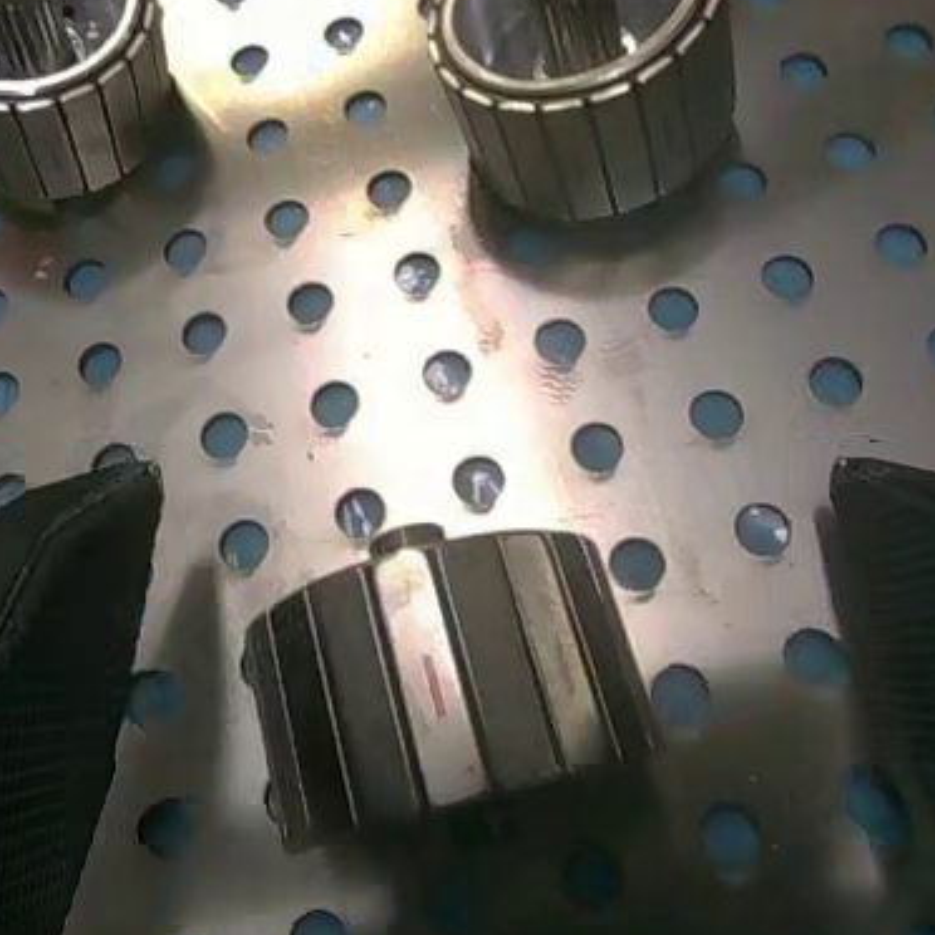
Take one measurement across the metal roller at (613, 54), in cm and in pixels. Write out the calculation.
True size ≈ 3.3 cm
Edge pixels: (437, 71), (730, 44)
Size in the image = √((730 − 437)² + (71 − 44)²) = 294 px
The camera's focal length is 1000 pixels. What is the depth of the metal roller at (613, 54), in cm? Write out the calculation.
Depth = focal length × true size / size in the image = 1000 × 3.3 / 294 = 11.2 cm
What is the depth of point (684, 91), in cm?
10.9
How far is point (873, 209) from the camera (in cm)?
12.0
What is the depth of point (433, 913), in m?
0.097
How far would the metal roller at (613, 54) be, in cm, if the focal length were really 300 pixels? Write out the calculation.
Depth = focal length × true size / size in the image = 300 × 3.3 / 294 = 3.4 cm
